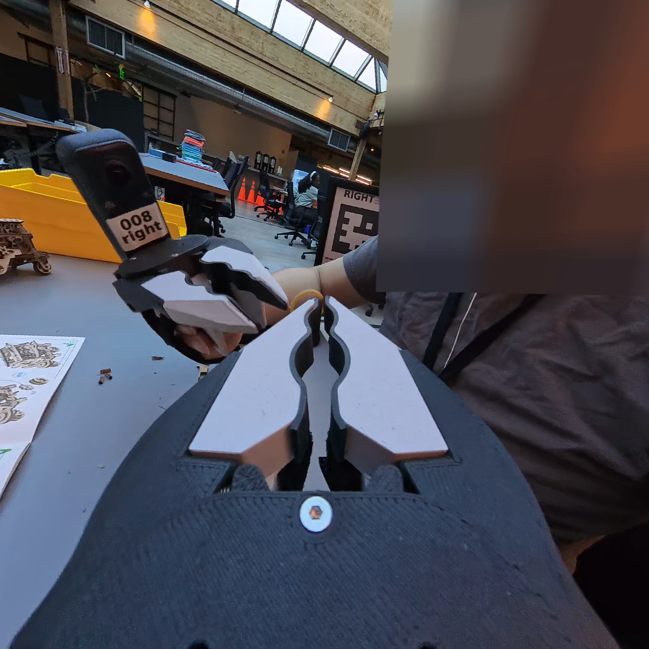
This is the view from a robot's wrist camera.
Is it the case that the spot at pixel (302, 213) is closer to the camera than the instruction booklet located at (28, 379)?
No.
What's the camera's distance to the spot at pixel (61, 355)?
The range from the camera to the spot at pixel (61, 355) is 29.2 centimetres.
Quick one: depth of the built wooden model located at (17, 245)?
The depth at the built wooden model located at (17, 245) is 37.9 centimetres.
what depth is the spot at pixel (337, 294) at
Looking through the camera, the spot at pixel (337, 294) is about 47.7 centimetres away.
How far into the scene is the spot at pixel (624, 560), counting from the camera?
The range from the camera to the spot at pixel (624, 560) is 32.7 centimetres.
please estimate depth for the spot at pixel (33, 80)
From where the picture was taken, the spot at pixel (33, 80) is about 465.2 centimetres away.
